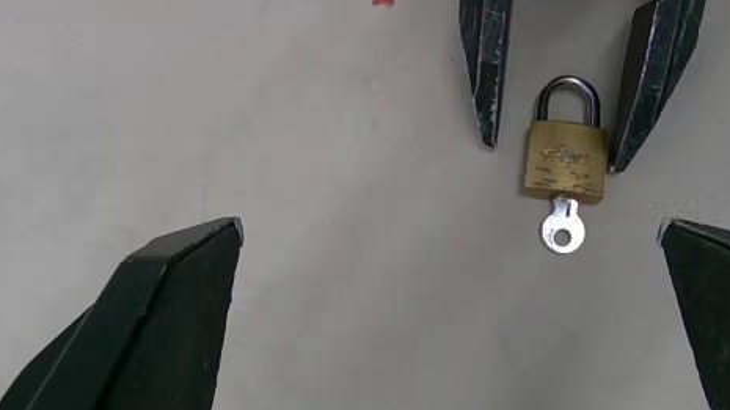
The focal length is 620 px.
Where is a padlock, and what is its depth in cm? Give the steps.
Position in the image: (565, 164)
Endpoints: (529, 135), (606, 143)
Size in the image = √((606 − 529)² + (143 − 135)²) = 77 px
True size ≈ 2.3 cm
Depth = focal length × true size ÷ size in the image = 620 × 2.3 ÷ 77 = 18.5 cm
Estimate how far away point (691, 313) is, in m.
0.10
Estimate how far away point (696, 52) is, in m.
0.20
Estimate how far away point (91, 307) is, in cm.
6.9
